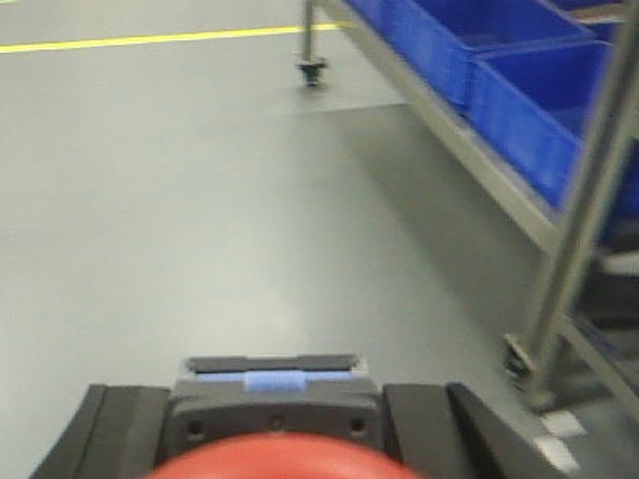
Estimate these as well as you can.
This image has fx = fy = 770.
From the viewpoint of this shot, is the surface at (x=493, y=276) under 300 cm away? Yes.
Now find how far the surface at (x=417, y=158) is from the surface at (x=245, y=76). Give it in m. 0.750 m.
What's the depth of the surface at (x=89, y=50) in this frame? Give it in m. 2.785 m.
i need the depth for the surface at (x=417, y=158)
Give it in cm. 232.0 cm.
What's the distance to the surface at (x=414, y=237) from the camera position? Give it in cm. 199.4 cm.
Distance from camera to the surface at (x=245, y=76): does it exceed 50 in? Yes.
